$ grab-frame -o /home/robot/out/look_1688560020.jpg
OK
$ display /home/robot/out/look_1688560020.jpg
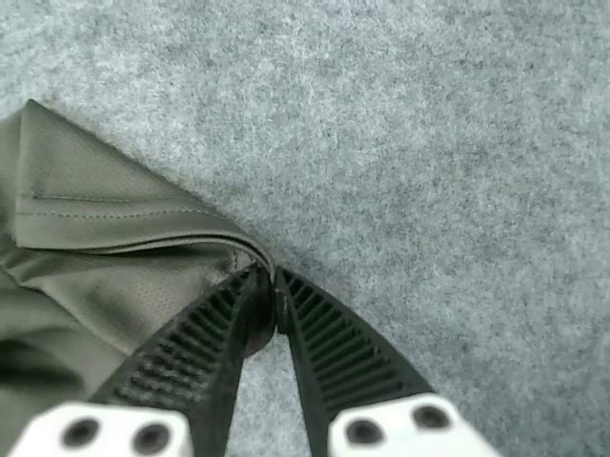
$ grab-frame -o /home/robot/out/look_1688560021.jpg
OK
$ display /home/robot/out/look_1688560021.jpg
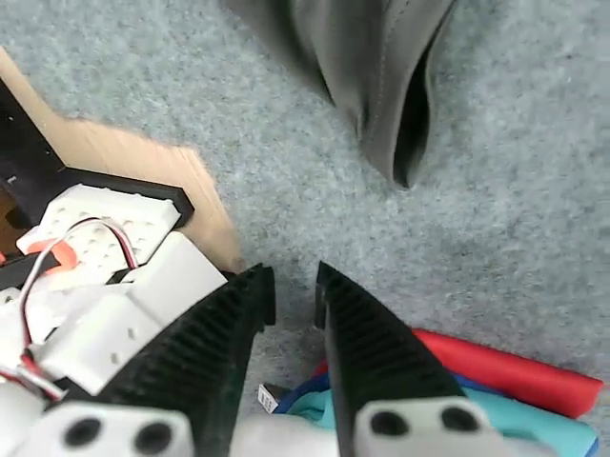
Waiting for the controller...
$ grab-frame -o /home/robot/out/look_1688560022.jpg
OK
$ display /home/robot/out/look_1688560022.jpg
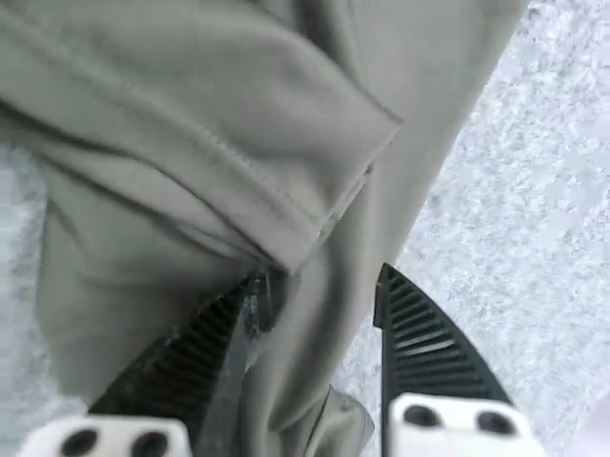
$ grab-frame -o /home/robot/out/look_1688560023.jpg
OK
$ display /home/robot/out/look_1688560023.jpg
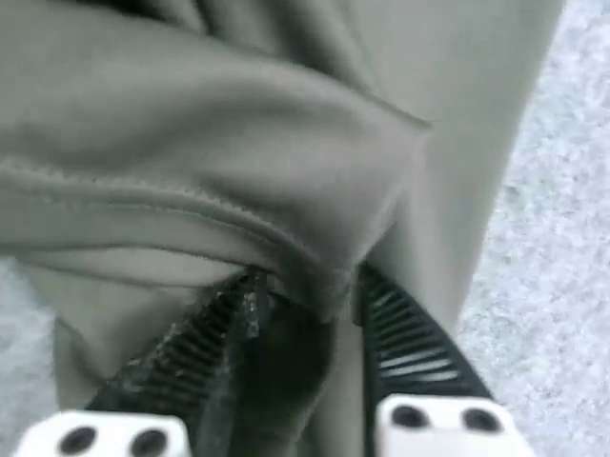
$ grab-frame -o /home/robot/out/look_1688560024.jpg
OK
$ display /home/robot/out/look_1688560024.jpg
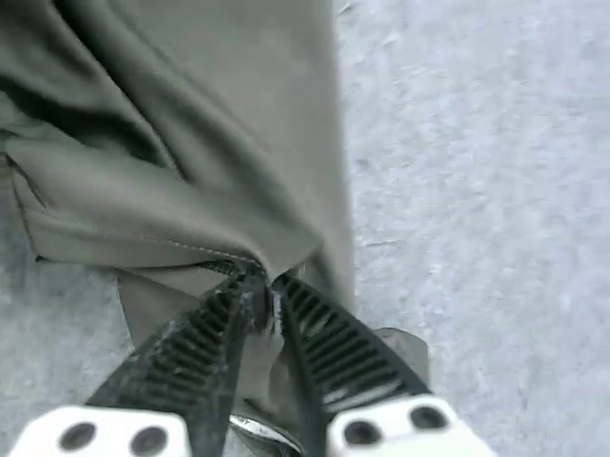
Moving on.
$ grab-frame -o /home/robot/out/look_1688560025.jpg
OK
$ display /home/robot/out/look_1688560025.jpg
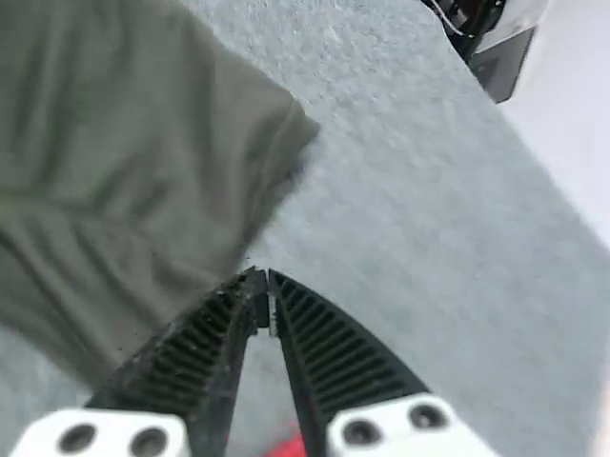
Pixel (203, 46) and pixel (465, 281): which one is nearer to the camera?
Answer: I'd say pixel (203, 46).
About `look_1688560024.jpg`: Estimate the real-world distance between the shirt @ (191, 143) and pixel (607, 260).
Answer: ~32.6 cm
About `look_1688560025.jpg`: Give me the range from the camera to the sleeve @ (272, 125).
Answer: The camera is 29.6 cm from the sleeve @ (272, 125).
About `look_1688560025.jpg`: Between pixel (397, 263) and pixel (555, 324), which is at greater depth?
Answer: Pixel (555, 324) lies farther out.
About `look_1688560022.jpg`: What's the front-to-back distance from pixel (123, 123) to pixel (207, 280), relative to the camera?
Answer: 2.7 cm behind.
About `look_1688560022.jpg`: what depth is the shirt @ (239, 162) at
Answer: The shirt @ (239, 162) sits about 12.0 cm away.
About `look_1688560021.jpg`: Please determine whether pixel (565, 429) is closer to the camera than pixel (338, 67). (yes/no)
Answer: No.
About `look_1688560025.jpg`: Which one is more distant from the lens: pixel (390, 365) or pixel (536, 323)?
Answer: That would be pixel (536, 323).
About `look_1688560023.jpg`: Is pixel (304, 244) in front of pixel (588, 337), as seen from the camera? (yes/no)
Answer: Yes.
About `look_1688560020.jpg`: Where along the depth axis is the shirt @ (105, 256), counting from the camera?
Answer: It's 14.2 cm away.
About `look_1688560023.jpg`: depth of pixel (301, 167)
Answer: Estimated at 11.7 cm.
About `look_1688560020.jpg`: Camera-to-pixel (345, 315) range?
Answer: Pixel (345, 315) sits about 10.9 cm away.
